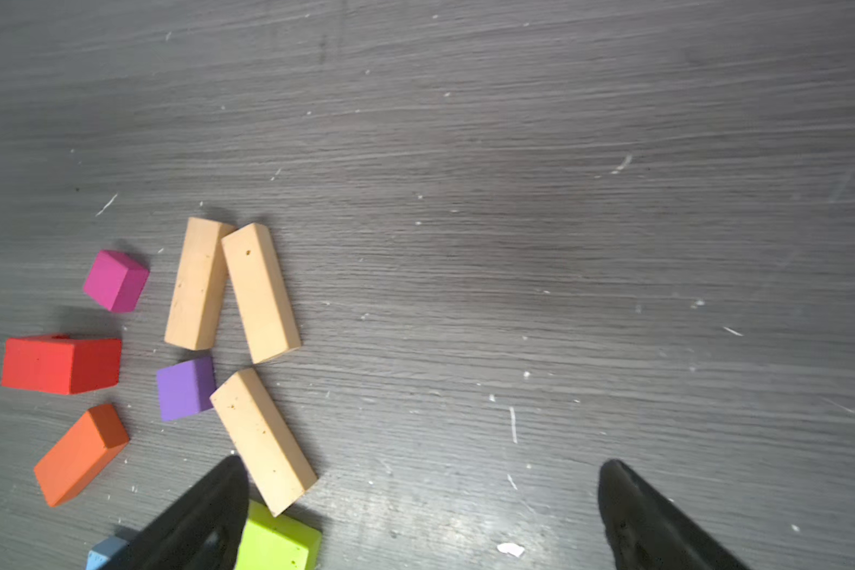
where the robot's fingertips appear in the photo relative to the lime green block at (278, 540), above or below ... above
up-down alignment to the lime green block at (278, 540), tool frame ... 12.7 cm down
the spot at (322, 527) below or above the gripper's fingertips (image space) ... below
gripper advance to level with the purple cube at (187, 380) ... 11.0 cm
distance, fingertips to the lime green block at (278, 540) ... 15.9 cm
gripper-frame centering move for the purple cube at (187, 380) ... 14.3 cm to the left, then 7.0 cm down
